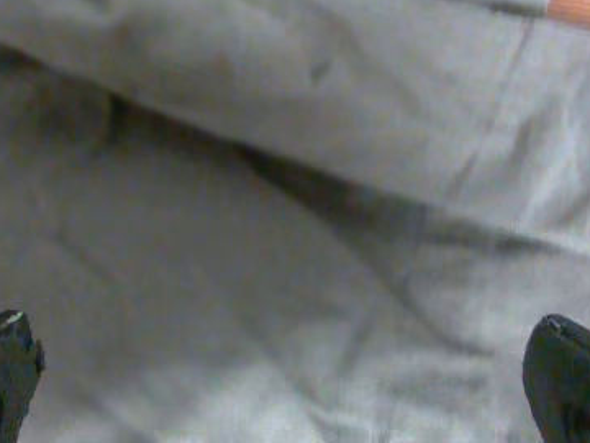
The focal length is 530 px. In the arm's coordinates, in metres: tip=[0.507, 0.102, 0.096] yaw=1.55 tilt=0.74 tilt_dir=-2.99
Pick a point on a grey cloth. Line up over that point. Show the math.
Grey cloth: at (353, 76)
Where the gripper would land: (322, 324)
Gap right in the picture ≈ 0.014 m
Gap up in the picture ≈ 0.081 m
Picture right, in the arm's axes = (cos(yaw), sin(yaw)) = (cos(1.55), sin(1.55)) = (0.021, 1.000)
Picture up, in the arm's axes = (-sin(yaw), cos(yaw)) = (-1.000, 0.021)
Move = gap right × picture right + gap up × picture up = 0.014 × (0.021, 1.000) + 0.081 × (-1.000, 0.021) = (-0.081, 0.016) m
New position = tip + move = (0.507, 0.102) + (-0.081, 0.016) = (0.426, 0.118) m
Distance to move = √((-0.081)² + 0.016²) = 0.083 m
Already lined up (within 0.02 m)? 0.083 ≥ 0.02, so no
